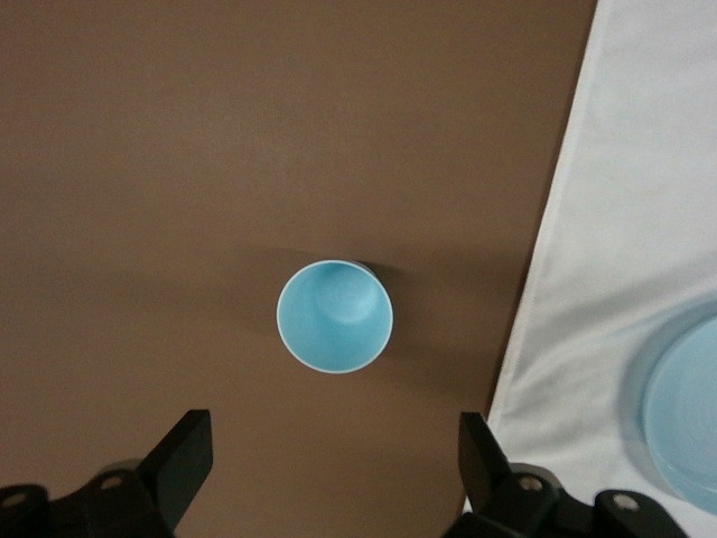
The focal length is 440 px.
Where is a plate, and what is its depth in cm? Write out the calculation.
Pixel: (680, 391)
Opposite edges: (680, 337), (680, 493)
Span in the image = 493 - 337 = 156 px
True span ≈ 13.3 cm
Depth = focal length * true span / span in the image = 440 * 13.3 / 156 = 37.5 cm
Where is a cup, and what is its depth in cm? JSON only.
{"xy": [334, 313], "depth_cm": 36.4}
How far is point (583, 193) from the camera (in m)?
0.339
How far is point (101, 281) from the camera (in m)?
0.375
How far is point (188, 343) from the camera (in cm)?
37.9
